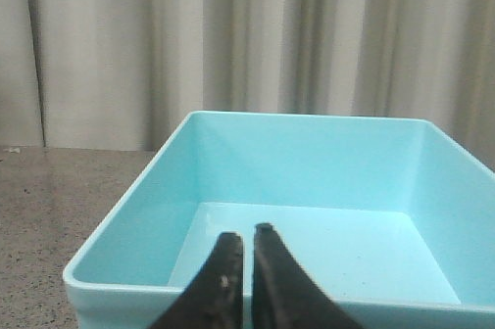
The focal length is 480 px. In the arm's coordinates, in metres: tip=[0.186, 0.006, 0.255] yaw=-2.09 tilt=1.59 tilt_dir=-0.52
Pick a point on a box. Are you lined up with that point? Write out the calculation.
Box: at (325, 201)
Spot straight below the gripper: below the image
Gap right in the image ~ 0.099 m
Gap up in the image ~ 0.347 m
Image right, in the arm's axes = (cos(yaw), sin(yaw)) = (cos(-2.09), sin(-2.09)) = (-0.496, -0.868)
Image up, in the arm's axes = (-sin(yaw), cos(yaw)) = (0.868, -0.496)
Move = gap right * image right + gap up * image up = 0.099 * (-0.496, -0.868) + 0.347 * (0.868, -0.496) = (0.252, -0.258) m
New position = tip + move = (0.186, 0.006) + (0.252, -0.258) = (0.438, -0.252) m
Distance to move = sqrt(0.252**2 + (-0.258)**2) = 0.361 m
Lined up (within 0.02 m)? 0.361 >= 0.02, so no
